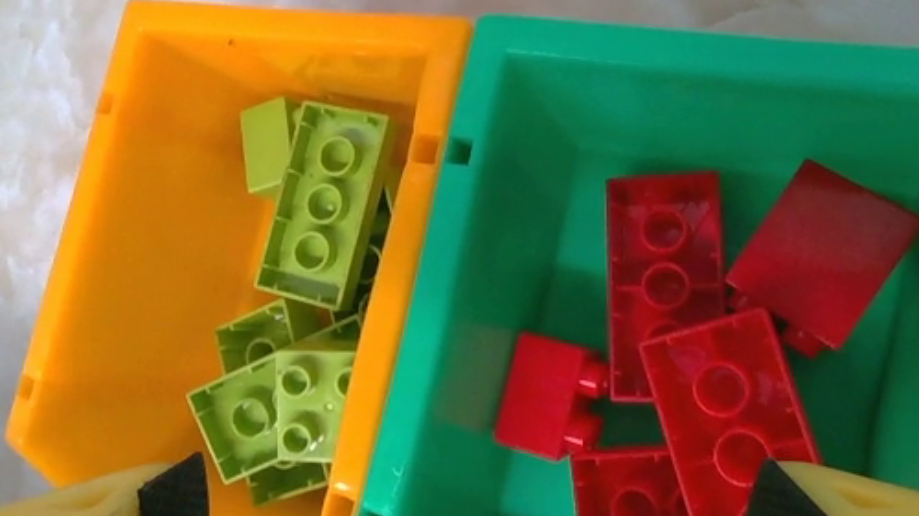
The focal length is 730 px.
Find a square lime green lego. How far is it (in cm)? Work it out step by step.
Location: (236, 412)
Edge pixels: (228, 376), (266, 463)
Size in pixels = sqrt((266 - 228)^2 + (463 - 376)^2) = 95 px
True size ≈ 3.1 cm
Distance from the camera = focal length * true size / size in pixels = 730 * 3.1 / 95 = 23.8 cm
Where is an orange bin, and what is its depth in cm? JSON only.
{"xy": [166, 228], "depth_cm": 24.3}
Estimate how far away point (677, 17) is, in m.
0.24
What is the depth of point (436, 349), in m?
0.17
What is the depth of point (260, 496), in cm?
23.8
